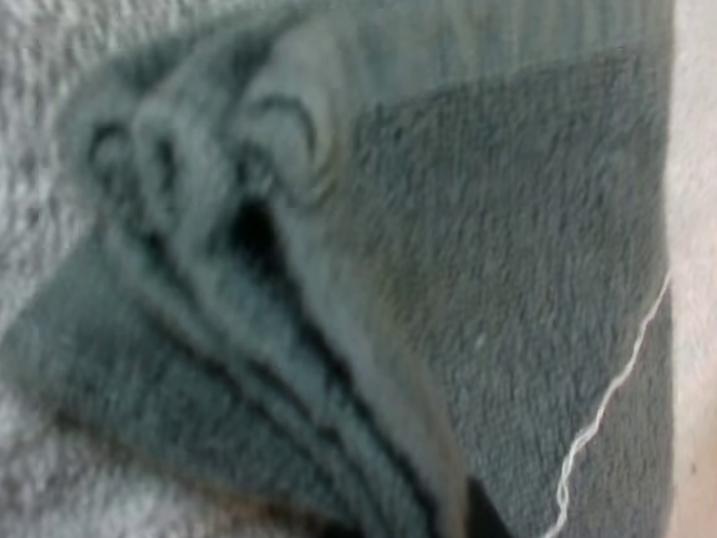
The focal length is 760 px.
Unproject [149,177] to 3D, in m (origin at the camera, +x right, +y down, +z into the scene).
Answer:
(-0.024, -0.011, 0.090)

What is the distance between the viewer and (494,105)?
5.21 inches

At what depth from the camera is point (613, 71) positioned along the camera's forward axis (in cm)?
15.0

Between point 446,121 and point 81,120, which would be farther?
point 446,121

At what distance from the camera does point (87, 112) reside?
0.09 meters

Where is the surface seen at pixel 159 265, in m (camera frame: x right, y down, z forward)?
(-0.024, 0.000, 0.093)

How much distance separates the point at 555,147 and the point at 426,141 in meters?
0.04

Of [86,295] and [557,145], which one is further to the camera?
[557,145]

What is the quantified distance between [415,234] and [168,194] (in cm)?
4.7

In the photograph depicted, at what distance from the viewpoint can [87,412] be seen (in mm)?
91

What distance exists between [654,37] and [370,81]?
0.07 meters

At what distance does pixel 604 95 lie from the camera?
15.0cm

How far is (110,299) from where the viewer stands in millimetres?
90

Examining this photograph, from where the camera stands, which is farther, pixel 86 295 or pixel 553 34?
pixel 553 34

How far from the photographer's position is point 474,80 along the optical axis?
0.13 m

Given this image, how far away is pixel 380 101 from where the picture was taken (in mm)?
115
